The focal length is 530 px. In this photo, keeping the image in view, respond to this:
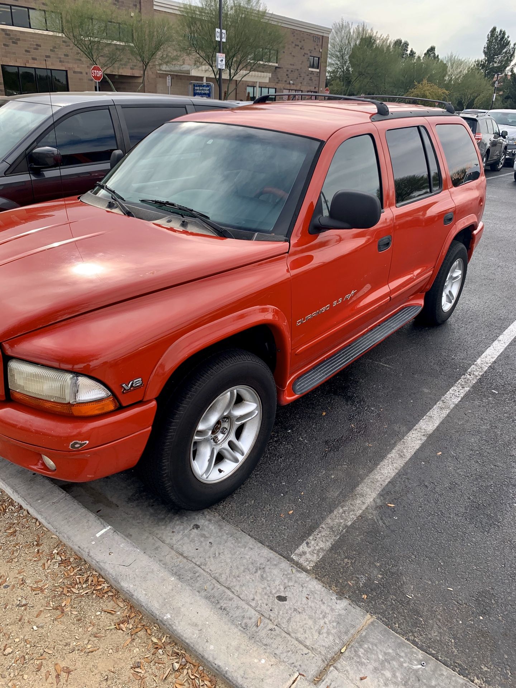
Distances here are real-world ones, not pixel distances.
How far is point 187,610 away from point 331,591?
0.64m

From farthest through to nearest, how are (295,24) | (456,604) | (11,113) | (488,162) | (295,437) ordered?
(295,24) > (488,162) > (11,113) > (295,437) > (456,604)

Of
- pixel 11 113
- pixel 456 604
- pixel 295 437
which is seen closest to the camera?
pixel 456 604

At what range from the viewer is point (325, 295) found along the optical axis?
10.2 ft

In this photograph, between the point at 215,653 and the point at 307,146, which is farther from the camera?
the point at 307,146

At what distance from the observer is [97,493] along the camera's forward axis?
2.88m

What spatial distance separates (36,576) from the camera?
232 cm

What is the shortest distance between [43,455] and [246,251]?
132cm

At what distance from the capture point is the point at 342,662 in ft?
6.49

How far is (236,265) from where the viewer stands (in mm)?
2553

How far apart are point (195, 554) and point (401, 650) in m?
0.99

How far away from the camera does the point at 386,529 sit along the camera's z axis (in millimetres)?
2756

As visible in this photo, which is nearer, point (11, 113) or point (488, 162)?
point (11, 113)

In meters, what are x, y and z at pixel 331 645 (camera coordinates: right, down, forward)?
(0.28, 1.16, 2.05)

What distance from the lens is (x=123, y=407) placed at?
7.13 ft

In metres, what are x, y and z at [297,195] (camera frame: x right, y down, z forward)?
(0.22, -0.82, 2.91)

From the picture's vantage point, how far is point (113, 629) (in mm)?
2098

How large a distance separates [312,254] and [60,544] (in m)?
1.94

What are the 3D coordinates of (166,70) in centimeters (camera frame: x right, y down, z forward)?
(-680, -2027, 3922)

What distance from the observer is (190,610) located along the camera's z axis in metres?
2.12

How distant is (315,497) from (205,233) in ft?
5.16

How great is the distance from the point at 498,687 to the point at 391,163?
3048 mm

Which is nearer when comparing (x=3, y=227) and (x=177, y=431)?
(x=177, y=431)
